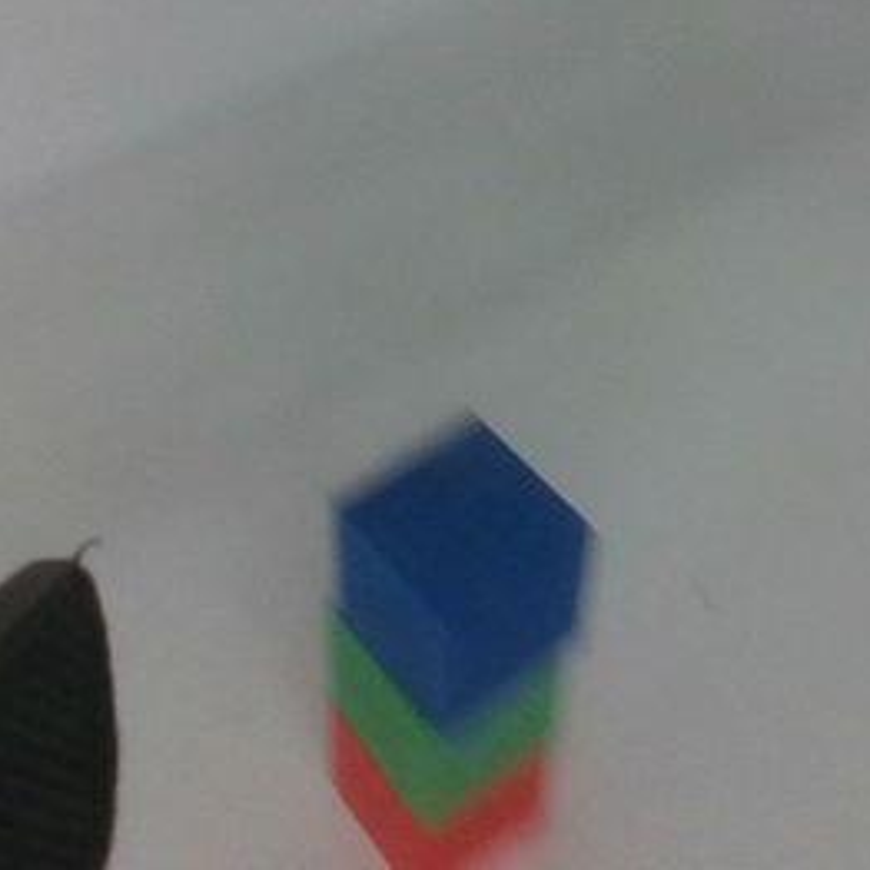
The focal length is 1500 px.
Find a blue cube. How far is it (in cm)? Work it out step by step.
Position in the image: (463, 569)
Edge pixels: (383, 478), (541, 662)
Apparent size = √((541 - 383)² + (662 - 478)²) = 243 px
Physical size ≈ 6.6 cm
Distance from the camera = focal length · physical size / apparent size = 1500 · 6.6 / 243 = 40.7 cm
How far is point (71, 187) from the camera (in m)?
0.714
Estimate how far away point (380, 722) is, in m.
0.445
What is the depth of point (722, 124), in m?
0.764
